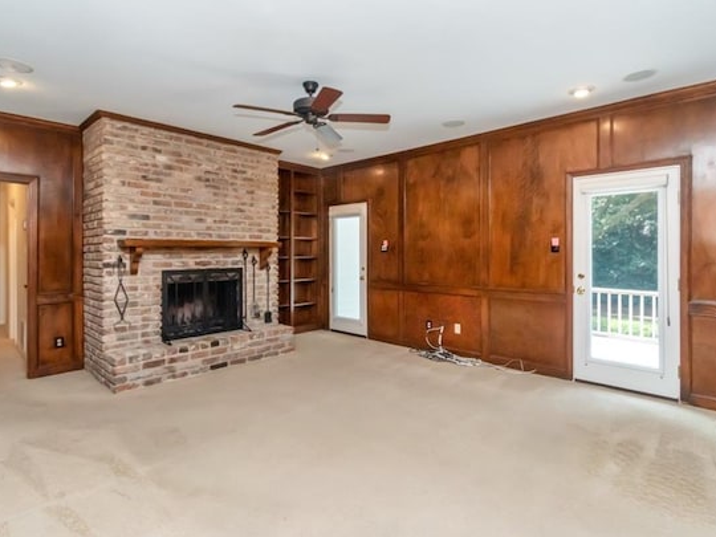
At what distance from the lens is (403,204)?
5965mm

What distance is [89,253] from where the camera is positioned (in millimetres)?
4608

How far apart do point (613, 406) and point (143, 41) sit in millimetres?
4639

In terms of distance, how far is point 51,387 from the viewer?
4125 mm

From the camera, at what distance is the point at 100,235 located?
14.3ft

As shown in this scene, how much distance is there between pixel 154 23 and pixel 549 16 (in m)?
2.42

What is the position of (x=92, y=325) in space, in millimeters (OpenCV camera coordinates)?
(-2899, 622, 4580)

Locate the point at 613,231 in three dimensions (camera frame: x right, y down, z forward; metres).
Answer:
(2.52, -0.37, 4.20)

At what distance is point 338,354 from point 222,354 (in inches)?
57.9

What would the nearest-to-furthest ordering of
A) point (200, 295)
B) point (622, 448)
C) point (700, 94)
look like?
point (622, 448) → point (700, 94) → point (200, 295)

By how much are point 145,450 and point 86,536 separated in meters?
0.87

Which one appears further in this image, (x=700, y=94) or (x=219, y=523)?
(x=700, y=94)

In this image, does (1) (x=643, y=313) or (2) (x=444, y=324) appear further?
(2) (x=444, y=324)

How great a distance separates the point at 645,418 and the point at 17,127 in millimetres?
6490

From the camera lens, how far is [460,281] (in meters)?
5.36

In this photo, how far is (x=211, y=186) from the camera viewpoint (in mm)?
5133

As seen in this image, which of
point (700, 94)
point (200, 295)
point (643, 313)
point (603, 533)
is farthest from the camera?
point (200, 295)

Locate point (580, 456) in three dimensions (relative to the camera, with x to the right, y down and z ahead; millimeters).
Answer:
(1458, 1238, 2792)

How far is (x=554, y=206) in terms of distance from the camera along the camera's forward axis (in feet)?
14.8

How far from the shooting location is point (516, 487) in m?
2.43

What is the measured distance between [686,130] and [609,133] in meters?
0.60

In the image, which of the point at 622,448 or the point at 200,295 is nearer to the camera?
the point at 622,448

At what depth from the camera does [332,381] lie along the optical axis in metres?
4.37
